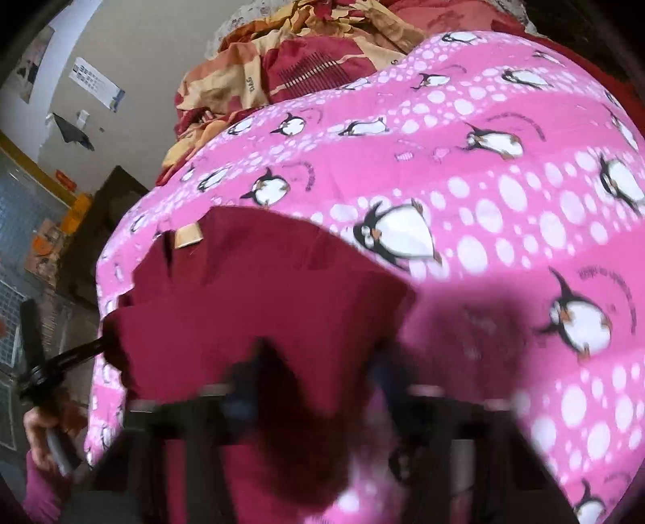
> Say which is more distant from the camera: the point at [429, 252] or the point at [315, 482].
point at [429, 252]
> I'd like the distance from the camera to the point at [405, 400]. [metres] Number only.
0.068
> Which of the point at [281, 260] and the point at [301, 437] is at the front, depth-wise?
point at [301, 437]
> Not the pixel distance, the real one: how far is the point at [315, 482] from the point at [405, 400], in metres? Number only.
0.082
